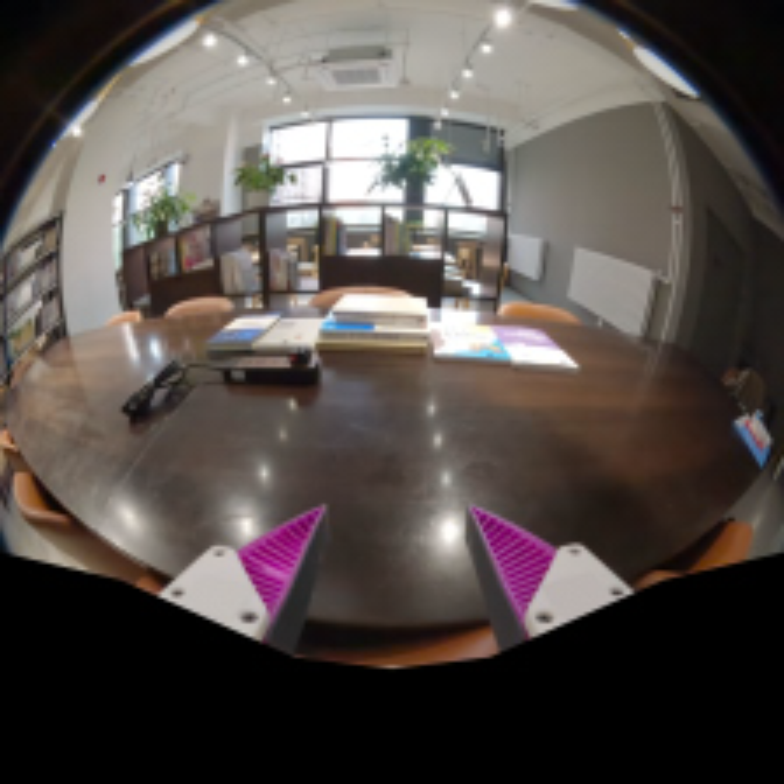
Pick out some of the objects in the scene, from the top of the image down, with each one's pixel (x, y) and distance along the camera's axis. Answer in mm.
green potted plant: [418, 162]; 1500 mm
green potted plant: [264, 176]; 1690 mm
white radiator: [526, 253]; 4646 mm
white radiator: [621, 292]; 2435 mm
brown chair: [323, 299]; 1146 mm
brown chair: [197, 306]; 1172 mm
brown chair: [523, 309]; 1165 mm
book: [404, 313]; 746 mm
book: [334, 330]; 742 mm
book: [243, 334]; 779 mm
book: [288, 334]; 801 mm
book: [460, 341]; 806 mm
book: [323, 344]; 750 mm
book: [530, 348]; 787 mm

